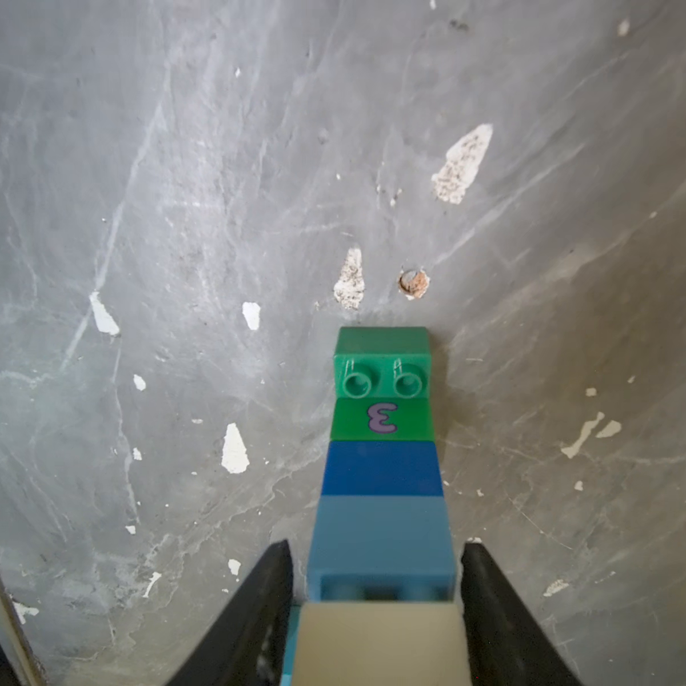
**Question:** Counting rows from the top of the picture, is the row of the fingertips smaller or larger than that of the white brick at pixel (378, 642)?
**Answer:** Smaller

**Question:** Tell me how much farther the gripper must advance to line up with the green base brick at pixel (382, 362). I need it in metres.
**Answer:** 0.043 m

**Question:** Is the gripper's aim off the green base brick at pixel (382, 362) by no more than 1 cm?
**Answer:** No

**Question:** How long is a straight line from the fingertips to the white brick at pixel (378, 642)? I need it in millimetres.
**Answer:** 28 mm

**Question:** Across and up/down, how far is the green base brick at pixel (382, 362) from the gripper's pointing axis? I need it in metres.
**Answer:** 0.004 m to the right / 0.030 m up

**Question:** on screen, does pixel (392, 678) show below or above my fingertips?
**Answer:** Below

